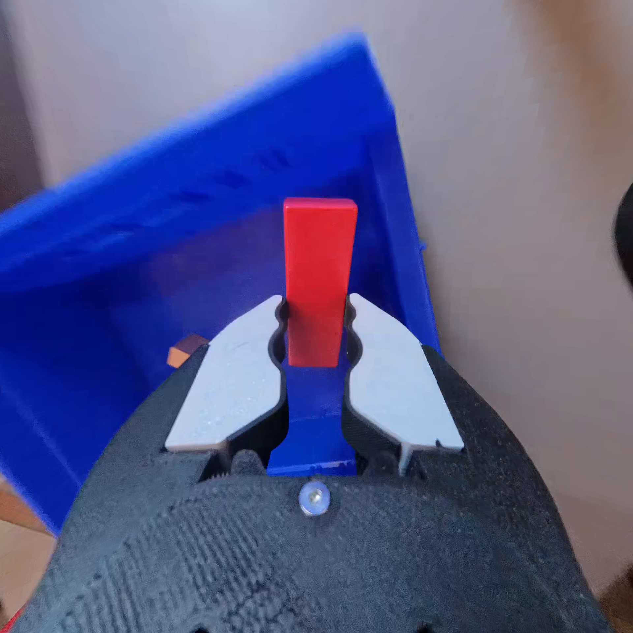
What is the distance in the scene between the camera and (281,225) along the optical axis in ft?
0.64

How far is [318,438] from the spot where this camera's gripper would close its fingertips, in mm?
138

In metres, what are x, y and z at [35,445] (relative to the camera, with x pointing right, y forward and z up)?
(-0.205, 0.194, -0.094)

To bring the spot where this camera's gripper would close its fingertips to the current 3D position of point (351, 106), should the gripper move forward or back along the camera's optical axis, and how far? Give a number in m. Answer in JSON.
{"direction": "back", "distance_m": 0.045}

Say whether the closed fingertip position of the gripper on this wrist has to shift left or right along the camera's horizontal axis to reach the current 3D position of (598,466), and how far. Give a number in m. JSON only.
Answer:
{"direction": "right", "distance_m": 0.234}

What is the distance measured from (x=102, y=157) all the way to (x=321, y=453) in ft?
0.91

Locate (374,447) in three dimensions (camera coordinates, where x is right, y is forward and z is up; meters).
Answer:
(0.015, 0.069, -0.034)

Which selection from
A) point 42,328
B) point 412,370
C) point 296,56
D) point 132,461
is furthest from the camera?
point 42,328

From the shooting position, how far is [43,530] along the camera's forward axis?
1.145ft

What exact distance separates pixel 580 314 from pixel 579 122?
0.388 feet

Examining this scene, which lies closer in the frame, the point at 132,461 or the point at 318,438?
the point at 132,461

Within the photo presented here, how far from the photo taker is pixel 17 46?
17.7 centimetres

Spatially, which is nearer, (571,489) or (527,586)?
(527,586)

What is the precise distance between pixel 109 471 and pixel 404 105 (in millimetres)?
212

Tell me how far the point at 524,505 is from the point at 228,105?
0.419 ft

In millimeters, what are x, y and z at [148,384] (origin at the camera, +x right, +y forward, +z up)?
(-169, 267, -69)

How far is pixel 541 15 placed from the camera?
136mm

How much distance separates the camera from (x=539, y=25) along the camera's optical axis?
0.450 feet

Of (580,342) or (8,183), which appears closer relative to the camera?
(580,342)

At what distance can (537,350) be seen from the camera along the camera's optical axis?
0.20m

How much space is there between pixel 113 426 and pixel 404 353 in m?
0.28

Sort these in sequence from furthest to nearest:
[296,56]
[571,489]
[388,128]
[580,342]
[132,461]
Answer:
[571,489] → [580,342] → [296,56] → [388,128] → [132,461]

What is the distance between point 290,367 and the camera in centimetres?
23.3

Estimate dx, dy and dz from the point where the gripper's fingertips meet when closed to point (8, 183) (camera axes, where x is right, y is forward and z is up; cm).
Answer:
(-24.8, 6.9, 9.9)

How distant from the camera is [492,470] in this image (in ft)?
0.19

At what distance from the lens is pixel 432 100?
0.15 m

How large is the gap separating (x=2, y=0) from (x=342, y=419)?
1.058ft
